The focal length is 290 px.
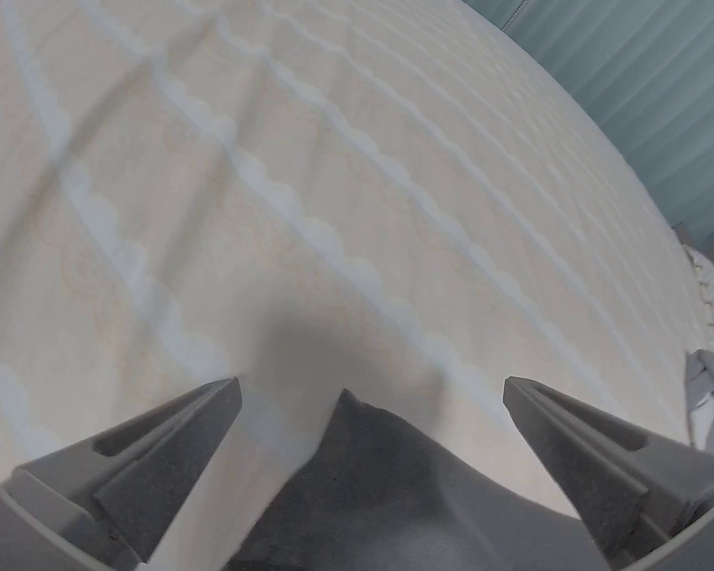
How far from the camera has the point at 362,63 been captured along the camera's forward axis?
0.718ft

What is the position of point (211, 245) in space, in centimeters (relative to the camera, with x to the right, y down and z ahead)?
(-6.6, -1.7, 12.1)

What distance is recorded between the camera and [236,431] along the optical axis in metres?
0.102

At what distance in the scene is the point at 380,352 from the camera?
136 mm

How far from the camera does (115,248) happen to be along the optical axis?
10.2 centimetres

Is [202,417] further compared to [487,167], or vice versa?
[487,167]

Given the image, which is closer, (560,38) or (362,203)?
(362,203)

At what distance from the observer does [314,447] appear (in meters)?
0.111

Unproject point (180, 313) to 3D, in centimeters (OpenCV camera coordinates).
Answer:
(-7.2, 1.3, 10.7)

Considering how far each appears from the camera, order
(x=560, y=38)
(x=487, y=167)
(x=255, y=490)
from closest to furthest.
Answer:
(x=255, y=490) < (x=487, y=167) < (x=560, y=38)

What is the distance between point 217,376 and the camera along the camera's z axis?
0.106 meters

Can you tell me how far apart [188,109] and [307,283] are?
127 mm

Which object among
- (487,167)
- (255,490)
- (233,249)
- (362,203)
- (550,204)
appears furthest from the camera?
(550,204)

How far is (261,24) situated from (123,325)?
0.270 metres

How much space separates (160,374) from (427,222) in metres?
0.163

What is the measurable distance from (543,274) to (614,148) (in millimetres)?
954

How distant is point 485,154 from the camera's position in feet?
0.790

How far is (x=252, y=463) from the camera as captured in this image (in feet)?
0.328

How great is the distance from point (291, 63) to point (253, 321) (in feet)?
0.655

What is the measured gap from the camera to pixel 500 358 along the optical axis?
0.164 m

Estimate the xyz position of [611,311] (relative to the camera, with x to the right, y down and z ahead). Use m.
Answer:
(0.275, 0.037, 0.247)

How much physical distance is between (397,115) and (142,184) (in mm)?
190

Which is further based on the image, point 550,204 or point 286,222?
point 550,204
